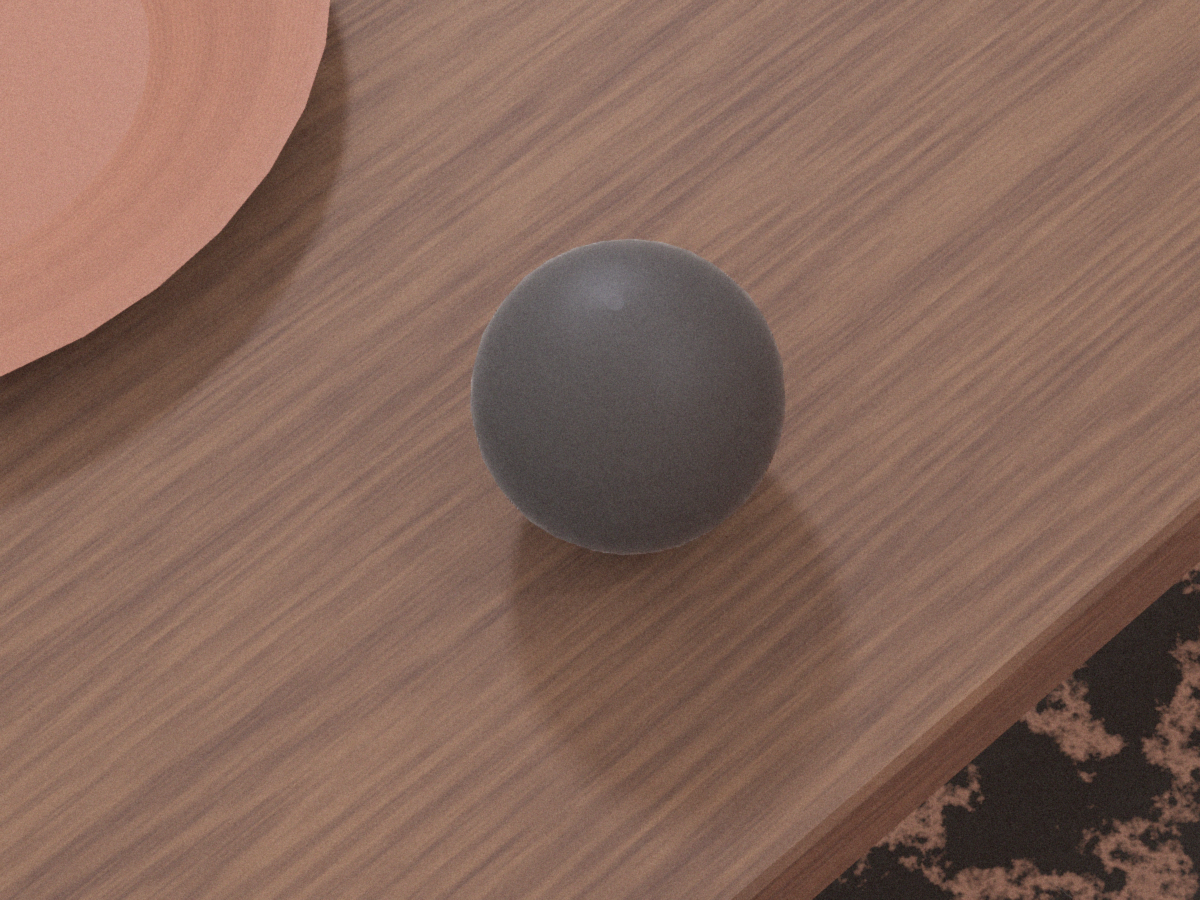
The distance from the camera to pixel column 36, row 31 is 0.670 metres.
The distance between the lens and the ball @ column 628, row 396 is 0.524 metres.
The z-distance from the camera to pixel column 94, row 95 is 0.657 metres.
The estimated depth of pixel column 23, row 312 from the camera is 0.607 metres.
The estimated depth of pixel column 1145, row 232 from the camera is 0.611 metres.
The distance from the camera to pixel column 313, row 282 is 0.624 metres.
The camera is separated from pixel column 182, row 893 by 0.540 metres.
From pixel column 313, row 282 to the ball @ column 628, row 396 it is 0.127 metres.
